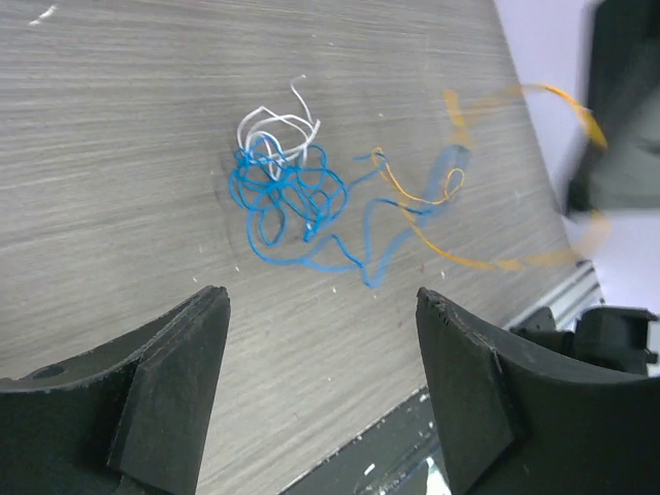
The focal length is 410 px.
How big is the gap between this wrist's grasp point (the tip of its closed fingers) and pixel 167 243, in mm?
180

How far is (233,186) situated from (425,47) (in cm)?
35.5

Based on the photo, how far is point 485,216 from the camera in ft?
1.77

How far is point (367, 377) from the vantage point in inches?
14.67

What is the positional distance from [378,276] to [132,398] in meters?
0.34

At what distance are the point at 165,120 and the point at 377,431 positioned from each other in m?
0.32

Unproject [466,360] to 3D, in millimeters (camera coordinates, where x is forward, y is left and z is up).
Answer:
(97, -33, -27)

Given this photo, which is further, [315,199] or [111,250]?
[315,199]

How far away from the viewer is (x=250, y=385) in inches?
12.01

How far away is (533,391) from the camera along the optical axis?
0.07 m

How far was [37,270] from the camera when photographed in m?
0.24

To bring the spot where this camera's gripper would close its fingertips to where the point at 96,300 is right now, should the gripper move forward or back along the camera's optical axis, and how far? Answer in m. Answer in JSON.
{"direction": "forward", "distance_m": 0.105}

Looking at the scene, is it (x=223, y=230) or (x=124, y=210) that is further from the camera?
(x=223, y=230)

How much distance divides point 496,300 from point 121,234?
44.1 centimetres

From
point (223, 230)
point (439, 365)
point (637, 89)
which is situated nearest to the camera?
point (439, 365)

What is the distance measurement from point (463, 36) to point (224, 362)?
1.854 ft

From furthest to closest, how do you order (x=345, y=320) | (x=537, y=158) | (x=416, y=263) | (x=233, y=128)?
1. (x=537, y=158)
2. (x=416, y=263)
3. (x=345, y=320)
4. (x=233, y=128)

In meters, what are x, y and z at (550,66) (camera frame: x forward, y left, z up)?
(0.673, -0.368, 0.308)

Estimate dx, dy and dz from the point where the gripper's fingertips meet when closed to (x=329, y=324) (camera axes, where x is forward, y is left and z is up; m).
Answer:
(0.209, -0.002, -0.048)

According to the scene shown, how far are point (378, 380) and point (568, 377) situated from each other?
12.94 inches

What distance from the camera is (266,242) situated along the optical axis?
334 mm

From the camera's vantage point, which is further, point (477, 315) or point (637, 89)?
point (477, 315)

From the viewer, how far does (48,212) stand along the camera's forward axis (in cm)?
24.8

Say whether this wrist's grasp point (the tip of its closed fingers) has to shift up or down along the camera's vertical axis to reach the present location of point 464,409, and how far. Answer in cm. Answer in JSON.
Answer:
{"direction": "down", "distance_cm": 2.1}

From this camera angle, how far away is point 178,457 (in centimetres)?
9.9

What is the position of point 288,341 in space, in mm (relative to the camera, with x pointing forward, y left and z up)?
(331, 35, -75)

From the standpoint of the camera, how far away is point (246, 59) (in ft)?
1.17
